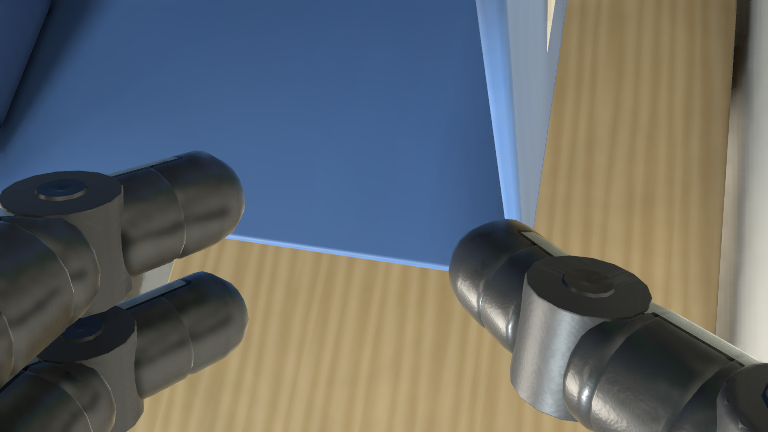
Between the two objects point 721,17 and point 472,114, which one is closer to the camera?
point 472,114

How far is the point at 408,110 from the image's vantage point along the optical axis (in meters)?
0.351

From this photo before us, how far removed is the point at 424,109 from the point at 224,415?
234 millimetres

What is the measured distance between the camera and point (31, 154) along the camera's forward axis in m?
0.389

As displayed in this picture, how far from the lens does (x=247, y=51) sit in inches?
15.08

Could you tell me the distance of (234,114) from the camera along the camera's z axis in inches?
14.61

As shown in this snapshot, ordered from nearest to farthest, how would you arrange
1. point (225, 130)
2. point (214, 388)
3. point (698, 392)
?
point (698, 392)
point (225, 130)
point (214, 388)

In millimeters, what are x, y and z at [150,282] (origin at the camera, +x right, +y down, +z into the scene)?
(-751, 214, 2311)

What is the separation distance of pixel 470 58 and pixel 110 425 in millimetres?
284

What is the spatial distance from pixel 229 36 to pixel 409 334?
208 mm

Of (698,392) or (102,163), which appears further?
(102,163)

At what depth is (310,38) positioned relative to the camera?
14.87 inches

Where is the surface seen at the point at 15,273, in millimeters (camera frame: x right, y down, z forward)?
(-43, 7, 83)

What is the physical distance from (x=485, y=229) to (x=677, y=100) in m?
0.408

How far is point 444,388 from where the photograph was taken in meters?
0.437

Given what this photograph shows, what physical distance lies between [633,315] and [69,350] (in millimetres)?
81

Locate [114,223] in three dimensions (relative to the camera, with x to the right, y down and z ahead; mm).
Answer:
(-37, 1, 100)

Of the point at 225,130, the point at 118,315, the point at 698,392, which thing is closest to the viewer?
the point at 698,392

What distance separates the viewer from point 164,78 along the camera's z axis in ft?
1.273

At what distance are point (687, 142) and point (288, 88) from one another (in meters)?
0.268

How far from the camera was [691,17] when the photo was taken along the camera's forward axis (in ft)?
1.640

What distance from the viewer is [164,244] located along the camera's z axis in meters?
0.107

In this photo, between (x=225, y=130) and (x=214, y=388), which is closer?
(x=225, y=130)
